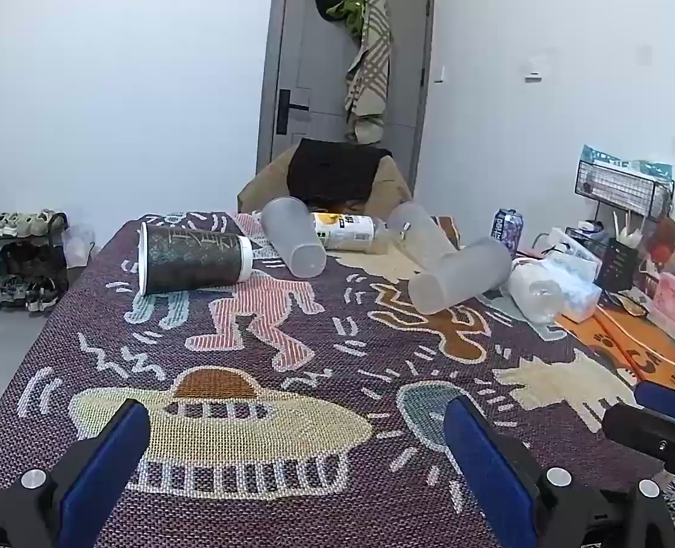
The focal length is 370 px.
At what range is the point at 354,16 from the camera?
5.050ft

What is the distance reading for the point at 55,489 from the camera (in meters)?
0.052

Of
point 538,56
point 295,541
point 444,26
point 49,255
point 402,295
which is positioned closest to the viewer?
point 295,541

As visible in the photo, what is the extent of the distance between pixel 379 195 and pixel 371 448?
3.082 ft

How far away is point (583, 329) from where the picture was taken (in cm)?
51.1

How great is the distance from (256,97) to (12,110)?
4.338ft

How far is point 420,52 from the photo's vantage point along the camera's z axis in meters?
1.782

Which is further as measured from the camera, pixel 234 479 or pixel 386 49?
pixel 386 49

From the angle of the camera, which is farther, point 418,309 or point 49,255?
point 49,255

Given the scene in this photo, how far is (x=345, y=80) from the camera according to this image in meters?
1.749

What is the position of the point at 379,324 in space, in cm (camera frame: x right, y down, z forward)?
(4.9, 5.7, 42.6)

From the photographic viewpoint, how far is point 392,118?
1.889 meters

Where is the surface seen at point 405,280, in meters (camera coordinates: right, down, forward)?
(0.104, 0.010, 0.561)

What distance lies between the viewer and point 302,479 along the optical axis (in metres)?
0.214

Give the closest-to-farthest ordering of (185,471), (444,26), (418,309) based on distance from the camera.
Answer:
(185,471)
(418,309)
(444,26)

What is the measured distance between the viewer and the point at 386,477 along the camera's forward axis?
0.225 m

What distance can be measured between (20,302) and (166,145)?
3.789 ft

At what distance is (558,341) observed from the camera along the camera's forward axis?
0.441 meters

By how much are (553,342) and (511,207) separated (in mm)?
1047

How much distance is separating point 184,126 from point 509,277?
5.376 feet

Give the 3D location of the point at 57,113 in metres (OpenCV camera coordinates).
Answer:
(-1.360, -0.846, 1.336)

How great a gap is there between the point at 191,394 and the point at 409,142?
1.973m

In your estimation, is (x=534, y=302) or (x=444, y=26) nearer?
(x=534, y=302)
